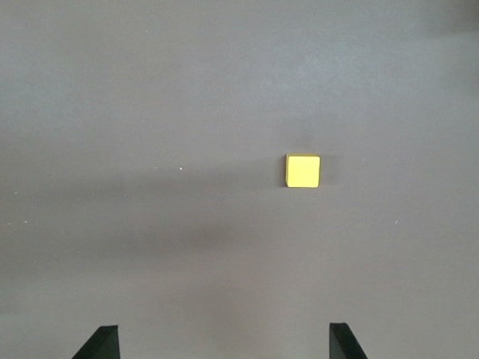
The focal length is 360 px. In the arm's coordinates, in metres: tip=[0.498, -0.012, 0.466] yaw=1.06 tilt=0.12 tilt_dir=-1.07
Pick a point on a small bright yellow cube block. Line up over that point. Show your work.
Small bright yellow cube block: pixel (302, 174)
Spot straight below the gripper: (256, 176)
Offset right in the picture ≈ 0.074 m
Offset up in the picture ≈ 0.011 m
Picture right, in the arm's axes = (cos(yaw), sin(yaw)) = (cos(1.06), sin(1.06)) = (0.489, 0.872)
Picture up, in the arm's axes = (-sin(yaw), cos(yaw)) = (-0.872, 0.489)
Move = offset right · picture right + offset up · picture up = 0.074 · (0.489, 0.872) + 0.011 · (-0.872, 0.489) = (0.027, 0.070) m
New position = tip + move = (0.498, -0.012) + (0.027, 0.070) = (0.525, 0.058) m
Distance to move = √(0.027² + 0.070²) = 0.075 m
Lined up to begin with (within 0.02 m)? 0.075 ≥ 0.02, so no
